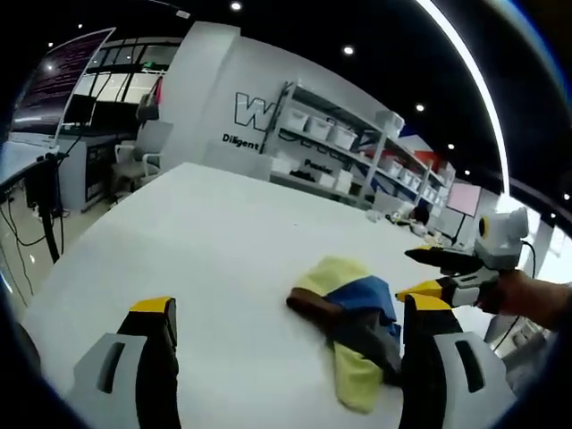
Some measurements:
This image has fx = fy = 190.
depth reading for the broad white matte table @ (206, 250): 0.299 metres.
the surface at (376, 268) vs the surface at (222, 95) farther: The surface at (222, 95).
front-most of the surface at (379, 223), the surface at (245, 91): The surface at (379, 223).
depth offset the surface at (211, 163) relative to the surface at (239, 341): 0.859 metres.
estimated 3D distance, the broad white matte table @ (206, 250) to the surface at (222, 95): 2.597 metres.
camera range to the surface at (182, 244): 0.286 metres.
